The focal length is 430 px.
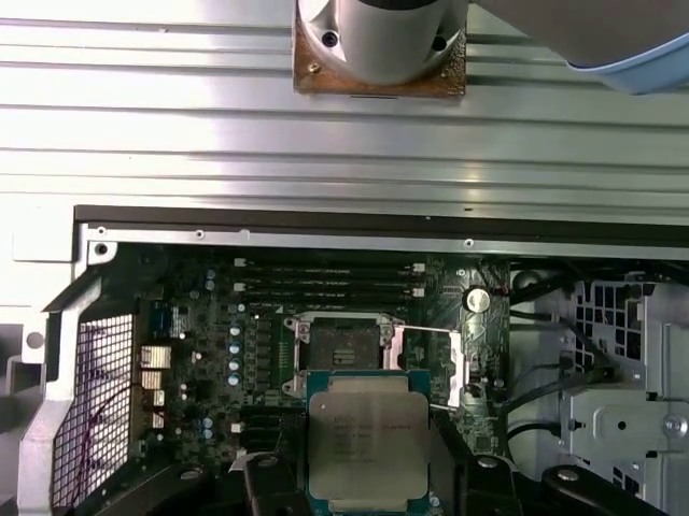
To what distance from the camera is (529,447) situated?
37.8 cm

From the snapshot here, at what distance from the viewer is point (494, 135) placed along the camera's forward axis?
0.398 meters

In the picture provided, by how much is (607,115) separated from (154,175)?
42.8cm

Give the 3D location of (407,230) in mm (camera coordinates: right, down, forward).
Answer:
(33, -16, 219)

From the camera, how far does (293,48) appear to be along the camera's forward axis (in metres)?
0.389

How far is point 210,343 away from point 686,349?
35.4 cm

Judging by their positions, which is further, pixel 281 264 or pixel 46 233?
pixel 281 264

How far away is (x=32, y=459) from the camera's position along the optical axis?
20.9cm

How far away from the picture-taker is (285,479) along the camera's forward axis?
9.9 centimetres

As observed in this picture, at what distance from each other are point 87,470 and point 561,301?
1.277 feet

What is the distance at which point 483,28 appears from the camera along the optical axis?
0.403 m

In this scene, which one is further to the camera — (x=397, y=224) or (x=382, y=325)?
(x=382, y=325)

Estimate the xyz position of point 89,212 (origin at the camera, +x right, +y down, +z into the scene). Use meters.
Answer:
(-0.128, -0.025, 0.214)

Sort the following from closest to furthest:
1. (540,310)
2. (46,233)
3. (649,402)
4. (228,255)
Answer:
1. (46,233)
2. (649,402)
3. (228,255)
4. (540,310)

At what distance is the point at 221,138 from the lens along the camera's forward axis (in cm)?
39.1

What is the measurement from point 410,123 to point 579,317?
0.757 ft

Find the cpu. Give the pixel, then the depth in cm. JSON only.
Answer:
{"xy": [367, 441], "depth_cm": 15.0}

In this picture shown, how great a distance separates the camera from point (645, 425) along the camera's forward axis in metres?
0.286
